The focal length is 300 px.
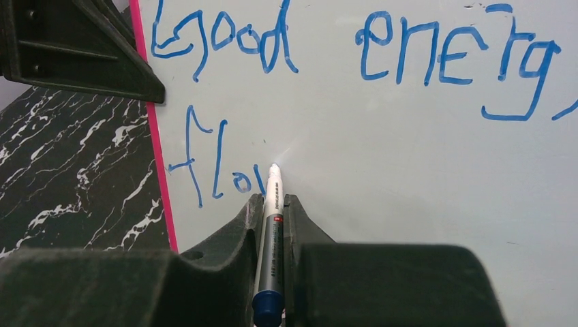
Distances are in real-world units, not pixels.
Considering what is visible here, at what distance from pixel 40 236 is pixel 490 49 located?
0.484 meters

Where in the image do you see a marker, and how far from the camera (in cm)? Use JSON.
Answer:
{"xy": [270, 259], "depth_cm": 10.4}

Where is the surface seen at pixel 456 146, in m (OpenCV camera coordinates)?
(0.106, -0.013, 0.186)

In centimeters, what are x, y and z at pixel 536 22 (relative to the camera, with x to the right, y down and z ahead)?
(12.9, -7.6, 15.3)

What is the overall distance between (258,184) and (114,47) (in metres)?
0.128

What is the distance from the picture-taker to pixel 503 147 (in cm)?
18.3

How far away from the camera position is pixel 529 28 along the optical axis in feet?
0.507

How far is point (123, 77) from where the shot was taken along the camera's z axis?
0.623 feet

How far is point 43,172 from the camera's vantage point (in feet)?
1.365

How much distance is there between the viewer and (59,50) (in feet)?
0.571

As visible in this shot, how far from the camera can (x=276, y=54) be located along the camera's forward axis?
7.06 inches

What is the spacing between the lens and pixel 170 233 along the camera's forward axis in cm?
24.8

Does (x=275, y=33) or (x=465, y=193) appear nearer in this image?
(x=275, y=33)

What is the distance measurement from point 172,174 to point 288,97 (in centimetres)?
10.8

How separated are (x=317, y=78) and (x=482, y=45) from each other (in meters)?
0.092

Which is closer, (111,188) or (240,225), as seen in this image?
(240,225)

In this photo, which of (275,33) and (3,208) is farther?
(3,208)

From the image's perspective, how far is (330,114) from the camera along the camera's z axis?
0.616 ft
